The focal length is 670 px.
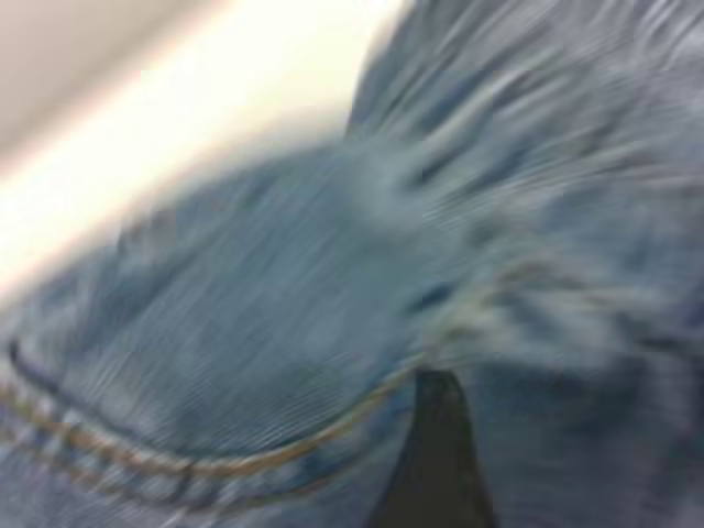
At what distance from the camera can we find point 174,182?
229 mm

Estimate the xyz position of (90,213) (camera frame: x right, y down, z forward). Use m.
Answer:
(-0.088, -0.019, 0.222)

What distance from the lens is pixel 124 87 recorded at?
23.8cm

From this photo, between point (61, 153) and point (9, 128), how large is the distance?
1.9cm

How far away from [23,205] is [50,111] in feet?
0.12

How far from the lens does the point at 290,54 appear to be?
251mm

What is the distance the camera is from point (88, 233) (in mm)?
220

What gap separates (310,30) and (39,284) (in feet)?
0.43

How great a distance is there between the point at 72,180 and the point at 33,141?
0.02 metres

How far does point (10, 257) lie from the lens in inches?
8.45

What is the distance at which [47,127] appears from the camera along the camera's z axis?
229 millimetres

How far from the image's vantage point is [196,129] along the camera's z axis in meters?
0.24

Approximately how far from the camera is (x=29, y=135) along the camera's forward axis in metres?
0.23

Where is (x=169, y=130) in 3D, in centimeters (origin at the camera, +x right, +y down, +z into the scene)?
(-6.6, -4.9, 23.5)

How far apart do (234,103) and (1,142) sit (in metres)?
0.08

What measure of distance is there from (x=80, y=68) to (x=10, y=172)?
4.5 cm

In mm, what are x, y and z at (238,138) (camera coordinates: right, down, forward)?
(-43, -47, 238)

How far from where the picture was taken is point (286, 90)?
0.25 metres
